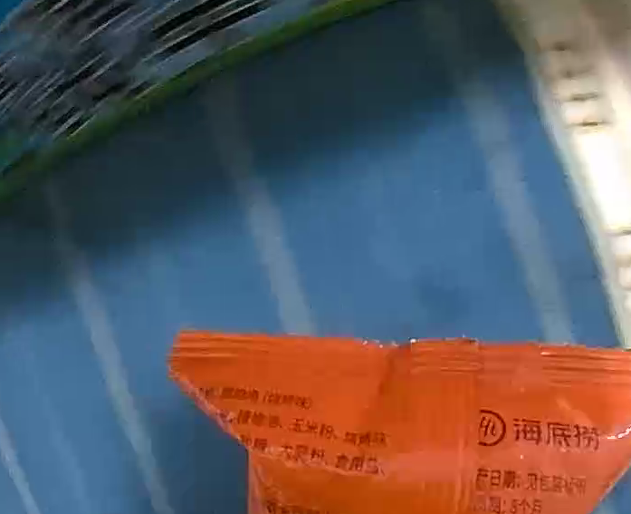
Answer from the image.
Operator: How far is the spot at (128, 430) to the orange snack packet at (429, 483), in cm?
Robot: 13.1 cm.
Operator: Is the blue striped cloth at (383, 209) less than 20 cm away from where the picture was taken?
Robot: Yes.
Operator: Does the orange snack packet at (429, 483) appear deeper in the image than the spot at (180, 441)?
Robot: No.
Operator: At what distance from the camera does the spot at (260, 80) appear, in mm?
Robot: 155 mm.
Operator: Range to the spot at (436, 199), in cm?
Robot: 14.4 cm.
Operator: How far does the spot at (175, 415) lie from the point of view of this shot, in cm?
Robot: 16.2 cm.
